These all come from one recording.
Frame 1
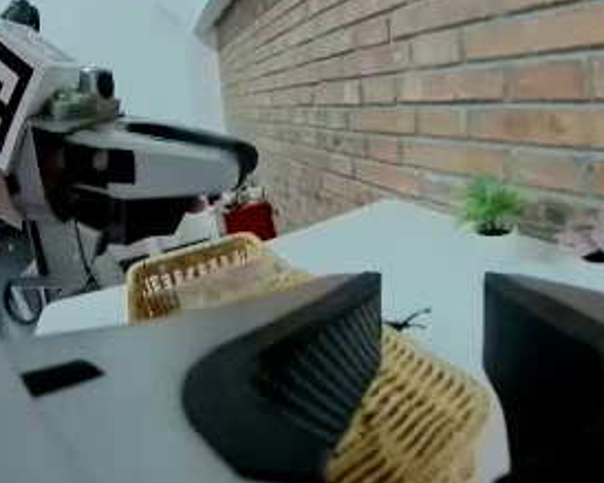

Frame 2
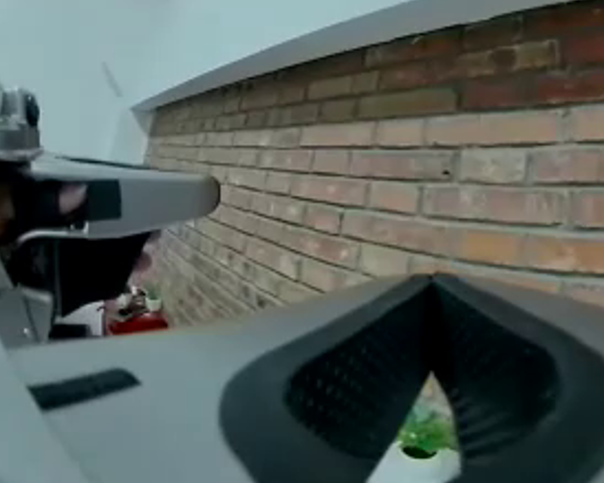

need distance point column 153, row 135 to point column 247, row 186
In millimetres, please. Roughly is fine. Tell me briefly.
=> ~1205 mm
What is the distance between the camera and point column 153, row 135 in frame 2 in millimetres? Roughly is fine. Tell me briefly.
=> That's 1867 mm.
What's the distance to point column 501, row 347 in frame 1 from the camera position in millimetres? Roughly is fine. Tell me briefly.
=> 108 mm from the camera.
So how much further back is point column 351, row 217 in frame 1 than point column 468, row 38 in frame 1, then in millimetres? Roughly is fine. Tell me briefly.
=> My estimate is 258 mm.
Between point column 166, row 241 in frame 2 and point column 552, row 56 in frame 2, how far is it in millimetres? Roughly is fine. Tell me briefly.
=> Somewhere around 1491 mm.
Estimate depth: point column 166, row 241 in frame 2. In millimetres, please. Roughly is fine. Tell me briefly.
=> Looks like 1483 mm.
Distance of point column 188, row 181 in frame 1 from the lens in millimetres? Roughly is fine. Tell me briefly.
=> It's 195 mm away.
